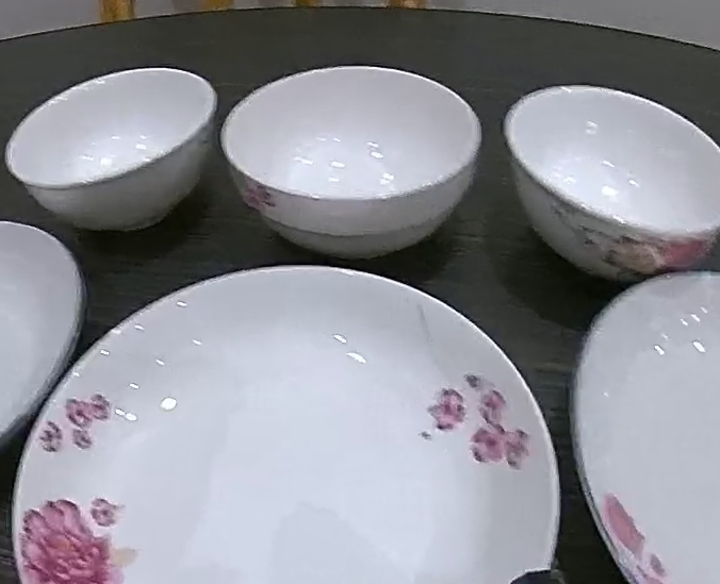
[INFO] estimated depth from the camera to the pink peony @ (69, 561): 19.6 cm
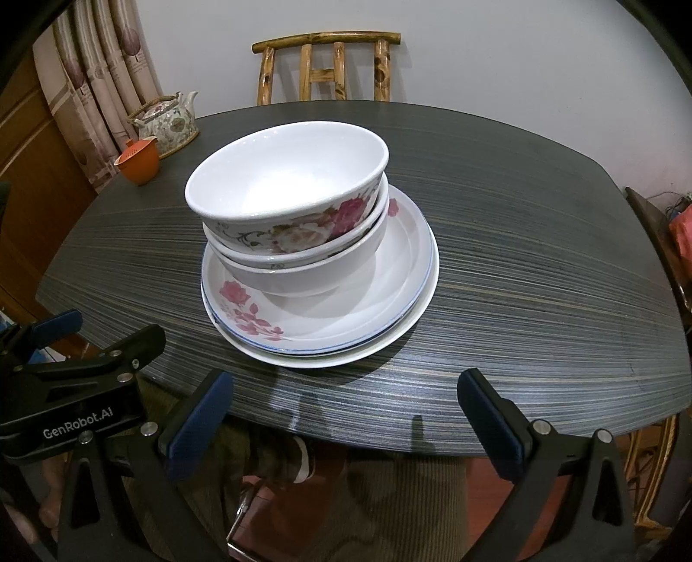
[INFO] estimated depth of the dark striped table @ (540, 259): 22.3 cm
